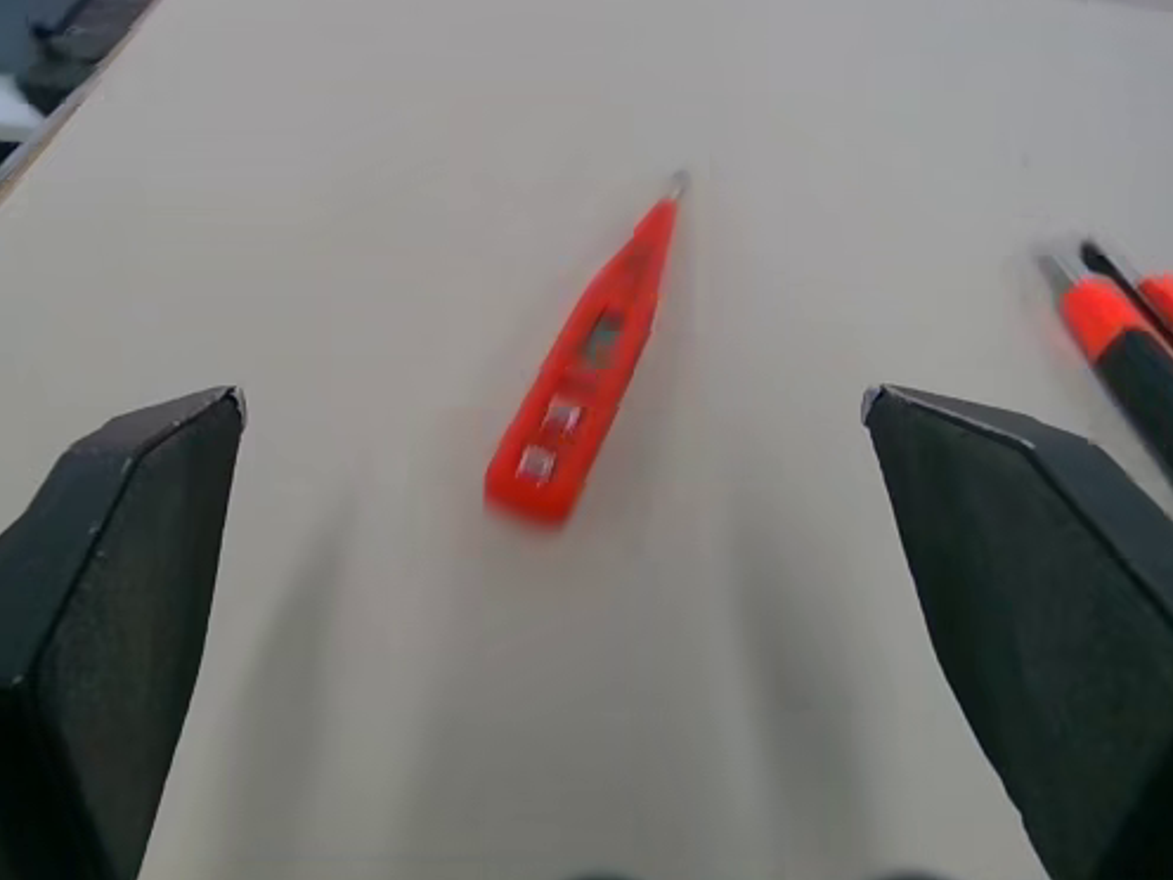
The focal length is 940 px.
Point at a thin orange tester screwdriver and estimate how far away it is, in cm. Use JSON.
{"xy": [547, 450], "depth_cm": 17.0}
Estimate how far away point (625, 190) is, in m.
0.229
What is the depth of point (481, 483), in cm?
17.2
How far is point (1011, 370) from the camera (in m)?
0.203
